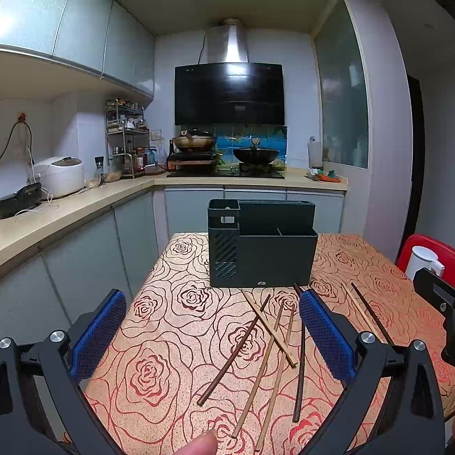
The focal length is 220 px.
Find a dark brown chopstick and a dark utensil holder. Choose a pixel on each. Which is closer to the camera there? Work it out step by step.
Dark brown chopstick: at (212, 386), depth ≈ 21.7 cm
Dark utensil holder: at (260, 242), depth ≈ 38.3 cm
Comparison: 21.7 < 38.3
Closer to the camera: dark brown chopstick
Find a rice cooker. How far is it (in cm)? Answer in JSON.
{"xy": [60, 176], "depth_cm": 85.3}
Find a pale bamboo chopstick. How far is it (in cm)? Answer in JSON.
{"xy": [247, 294], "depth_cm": 39.8}
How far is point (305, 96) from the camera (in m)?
1.40
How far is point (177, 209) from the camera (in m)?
1.32
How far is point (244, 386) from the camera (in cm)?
21.8
